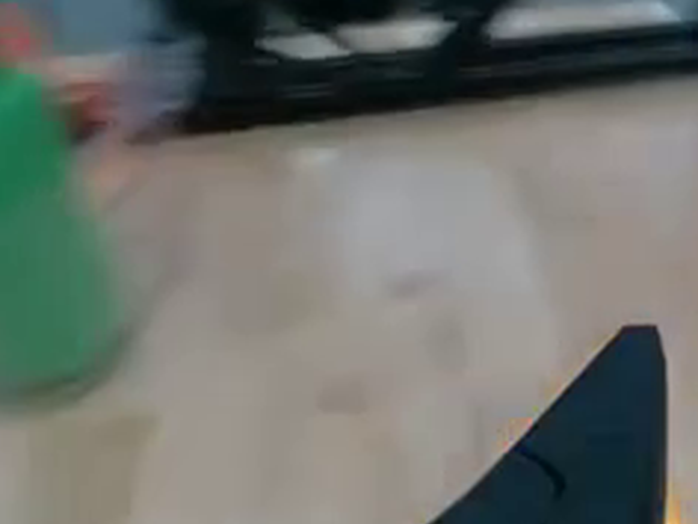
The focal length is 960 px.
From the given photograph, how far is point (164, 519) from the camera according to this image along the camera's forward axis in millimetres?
422

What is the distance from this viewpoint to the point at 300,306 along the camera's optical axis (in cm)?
53.3

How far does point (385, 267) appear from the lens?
1.804 feet

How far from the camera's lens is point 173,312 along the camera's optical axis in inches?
21.51

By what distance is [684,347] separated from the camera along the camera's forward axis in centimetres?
44.9

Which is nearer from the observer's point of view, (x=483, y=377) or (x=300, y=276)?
(x=483, y=377)

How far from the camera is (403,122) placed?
0.705 metres

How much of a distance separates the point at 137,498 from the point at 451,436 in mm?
130

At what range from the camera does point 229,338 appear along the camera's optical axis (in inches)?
20.38

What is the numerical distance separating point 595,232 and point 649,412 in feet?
1.585

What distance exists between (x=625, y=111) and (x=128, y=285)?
0.359m

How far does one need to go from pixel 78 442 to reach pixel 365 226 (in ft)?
0.656

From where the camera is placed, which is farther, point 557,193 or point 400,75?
point 400,75

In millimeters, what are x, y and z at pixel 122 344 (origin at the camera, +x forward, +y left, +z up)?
(522, 107, -40)

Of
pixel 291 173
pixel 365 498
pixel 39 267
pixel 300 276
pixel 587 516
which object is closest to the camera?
pixel 587 516

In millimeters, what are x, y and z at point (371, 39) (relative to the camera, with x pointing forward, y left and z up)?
(769, -19, 176)

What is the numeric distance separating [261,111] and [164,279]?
0.202 m

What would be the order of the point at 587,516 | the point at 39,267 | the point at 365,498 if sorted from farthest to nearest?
the point at 39,267
the point at 365,498
the point at 587,516

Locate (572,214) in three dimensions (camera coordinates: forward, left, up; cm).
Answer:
(56.8, -13.4, 2.8)

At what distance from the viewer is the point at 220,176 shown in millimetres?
674

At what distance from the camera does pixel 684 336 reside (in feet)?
1.492

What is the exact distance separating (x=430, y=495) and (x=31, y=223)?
8.21 inches

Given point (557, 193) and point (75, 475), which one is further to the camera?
point (557, 193)
